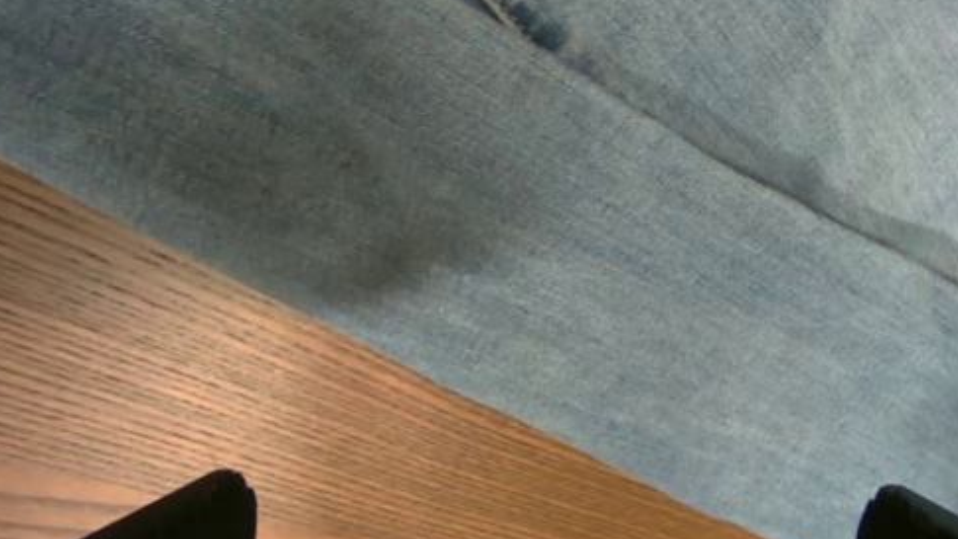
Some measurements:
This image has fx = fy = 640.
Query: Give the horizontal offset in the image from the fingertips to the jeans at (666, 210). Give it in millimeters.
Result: 33 right
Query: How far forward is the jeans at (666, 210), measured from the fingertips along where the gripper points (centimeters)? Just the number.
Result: 11.6
